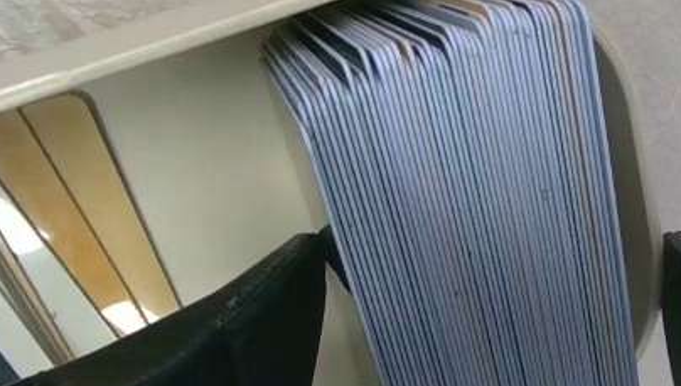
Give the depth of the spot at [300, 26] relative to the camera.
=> 13.9 cm
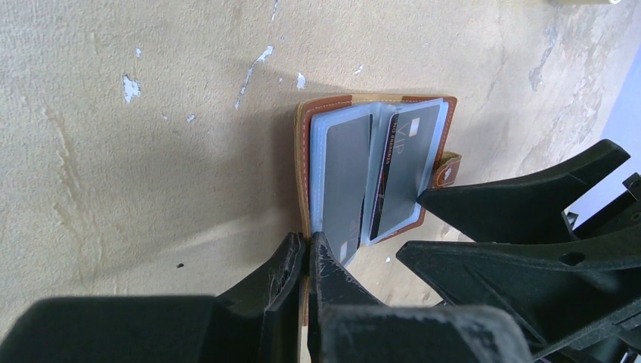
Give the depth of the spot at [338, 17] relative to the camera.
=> 15.2 cm
